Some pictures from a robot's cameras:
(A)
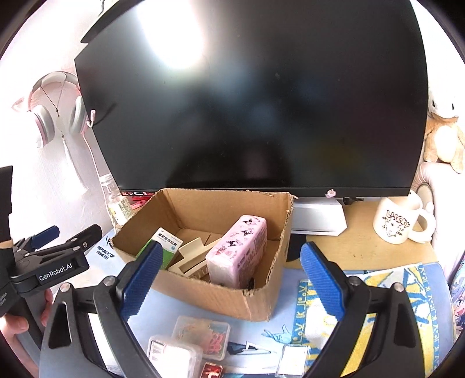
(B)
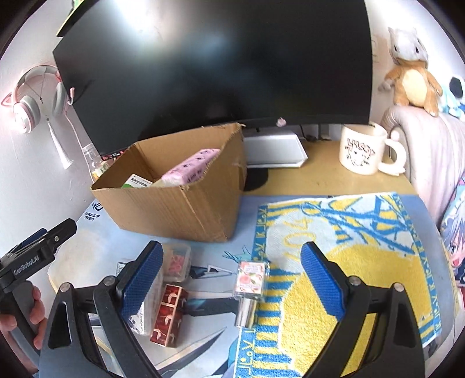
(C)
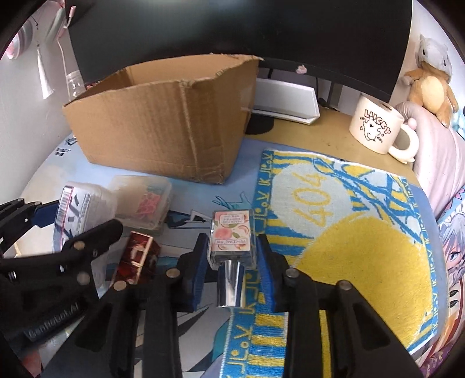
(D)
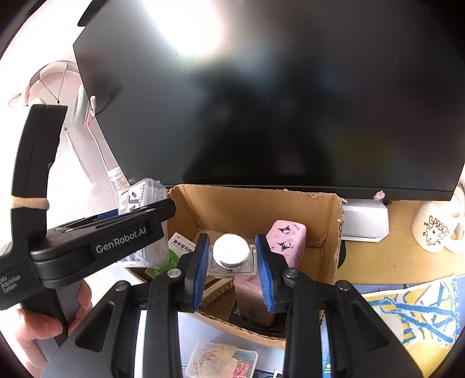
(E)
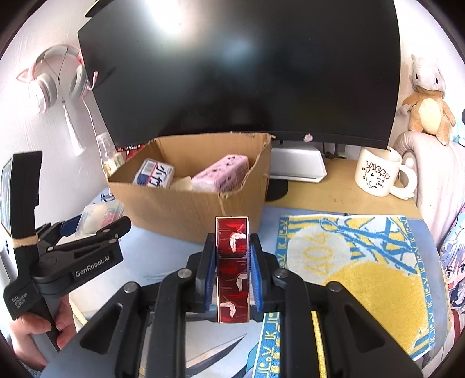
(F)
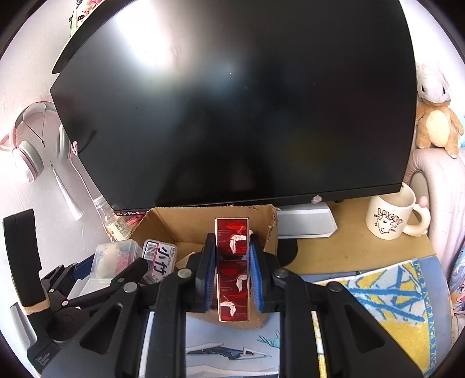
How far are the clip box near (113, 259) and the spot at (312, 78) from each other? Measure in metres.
It comes to 0.295 metres.
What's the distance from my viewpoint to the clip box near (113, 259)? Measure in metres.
Approximately 0.159 metres.
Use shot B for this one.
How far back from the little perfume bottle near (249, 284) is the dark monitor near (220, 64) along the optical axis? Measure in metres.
It's 0.054 metres deeper.
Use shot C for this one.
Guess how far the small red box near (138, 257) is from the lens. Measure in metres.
Estimated at 0.111 metres.
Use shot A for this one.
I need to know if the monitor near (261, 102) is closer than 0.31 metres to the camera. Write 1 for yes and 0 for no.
1
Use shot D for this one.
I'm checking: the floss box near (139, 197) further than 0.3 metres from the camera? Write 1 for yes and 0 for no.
0
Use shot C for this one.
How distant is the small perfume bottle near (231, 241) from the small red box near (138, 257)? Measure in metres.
The distance is about 0.069 metres.
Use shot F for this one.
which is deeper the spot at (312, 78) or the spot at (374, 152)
I think the spot at (374, 152).
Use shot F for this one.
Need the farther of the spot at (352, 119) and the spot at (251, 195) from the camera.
The spot at (251, 195) is farther.
